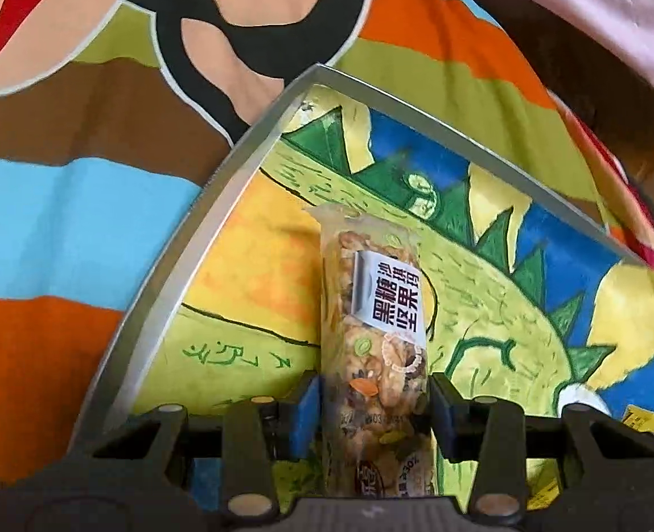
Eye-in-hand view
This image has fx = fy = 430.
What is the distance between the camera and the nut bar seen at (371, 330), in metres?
0.148
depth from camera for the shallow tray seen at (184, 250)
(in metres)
0.164
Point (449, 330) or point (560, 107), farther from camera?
point (560, 107)
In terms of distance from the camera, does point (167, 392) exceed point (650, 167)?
no
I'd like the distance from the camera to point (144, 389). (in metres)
0.145
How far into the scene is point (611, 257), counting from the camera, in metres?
0.276
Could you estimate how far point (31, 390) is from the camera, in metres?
0.128
